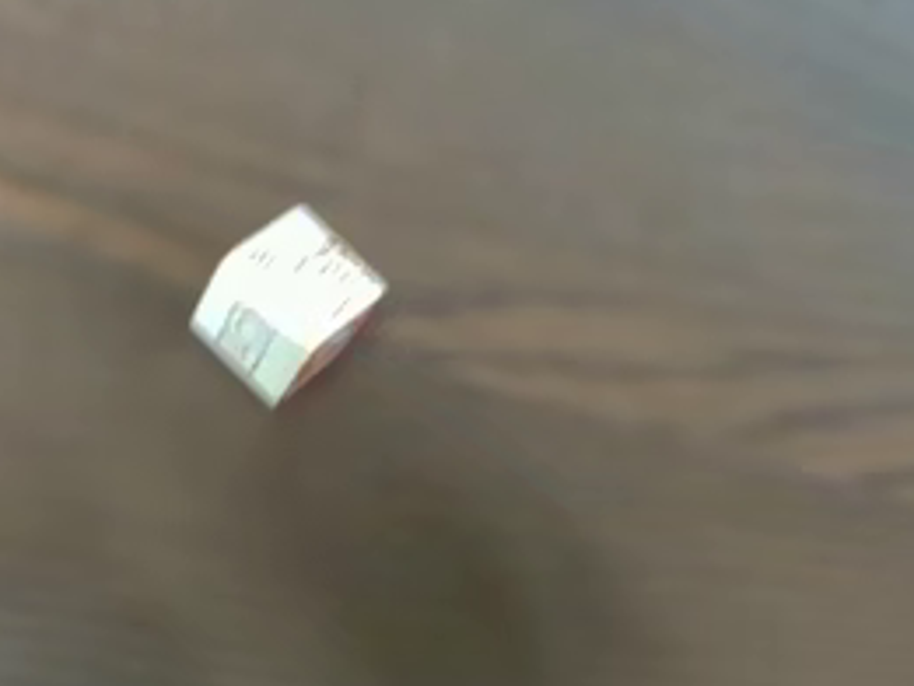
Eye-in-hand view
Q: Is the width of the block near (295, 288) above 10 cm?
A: no
